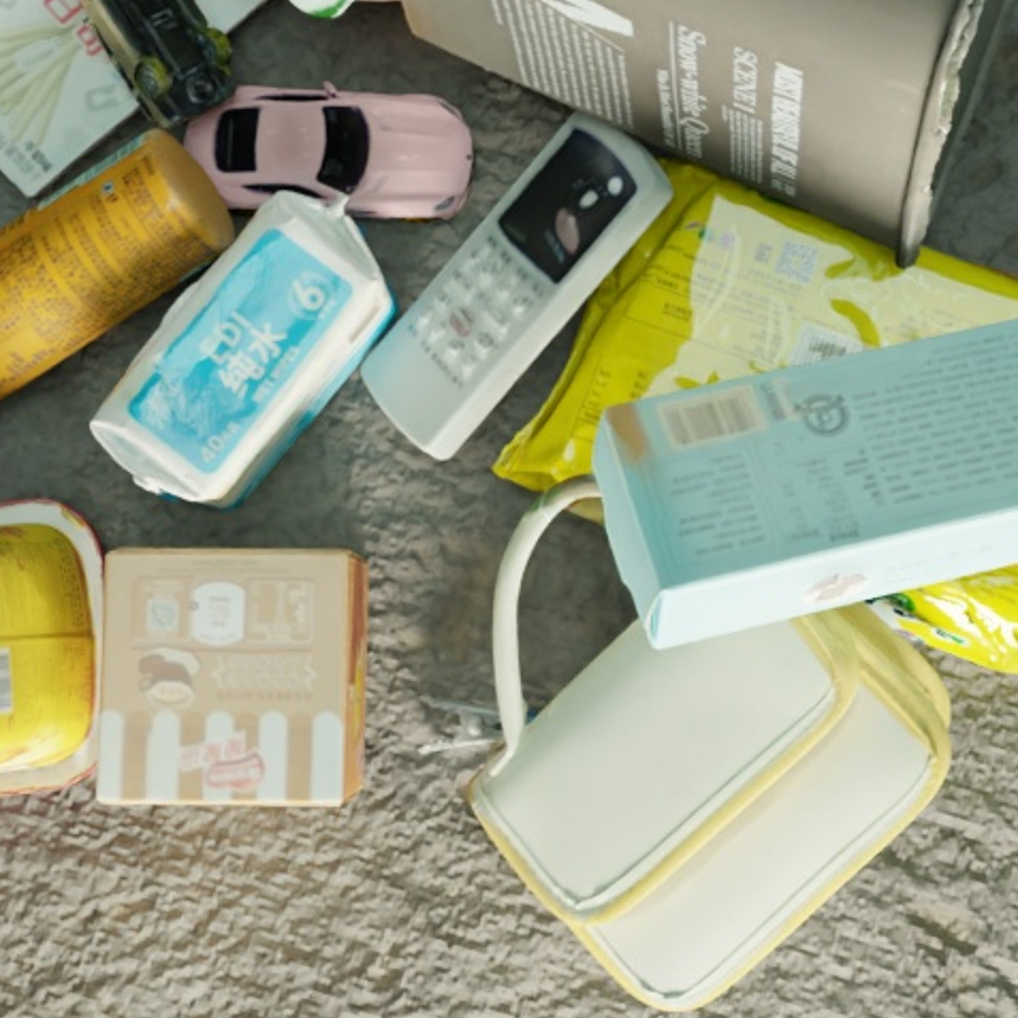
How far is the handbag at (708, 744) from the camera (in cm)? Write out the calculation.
Opposite edges: (522, 515), (870, 860)
Actual size ≈ 18.4 cm
Size in pixels = √((870 − 522)² + (860 − 515)²) = 490 px
Focal length ≈ 1960 px
Depth = focal length × actual size ÷ size in pixels = 1960 × 18.4 ÷ 490 = 73.6 cm
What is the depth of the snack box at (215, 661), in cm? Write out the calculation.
Opposite edges: (98, 676), (364, 676)
Actual size ≈ 10.4 cm
Size in pixels = 364 − 98 = 266 px
Depth = focal length × actual size ÷ size in pixels = 1960 × 10.4 ÷ 266 = 76.6 cm
